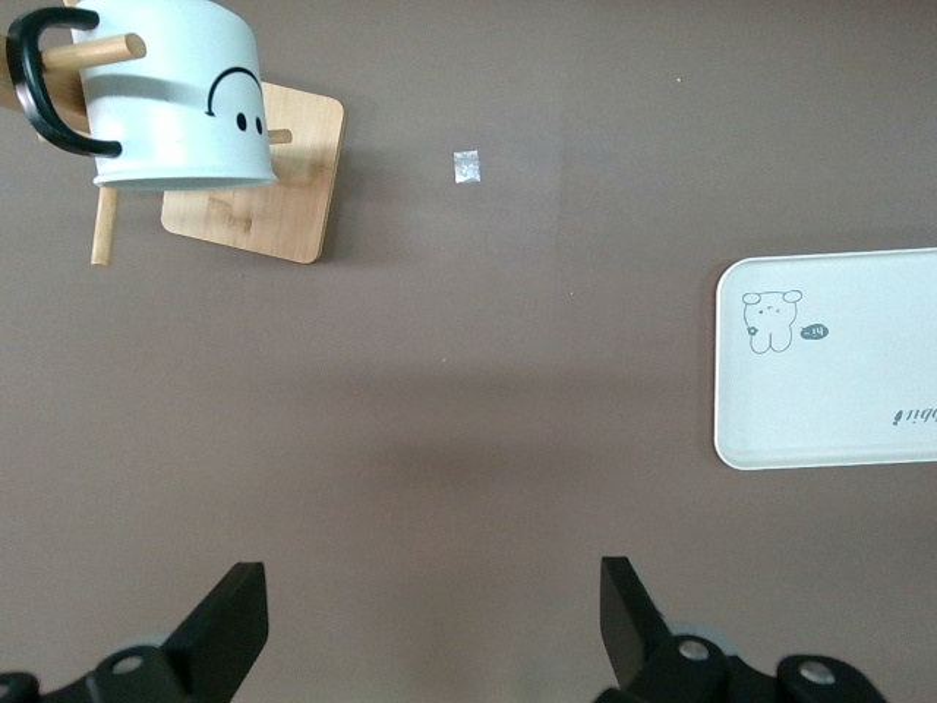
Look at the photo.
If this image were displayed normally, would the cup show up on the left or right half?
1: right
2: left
2
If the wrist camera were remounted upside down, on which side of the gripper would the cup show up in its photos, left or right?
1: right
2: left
1
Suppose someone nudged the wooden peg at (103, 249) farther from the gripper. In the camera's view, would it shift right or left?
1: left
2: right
1
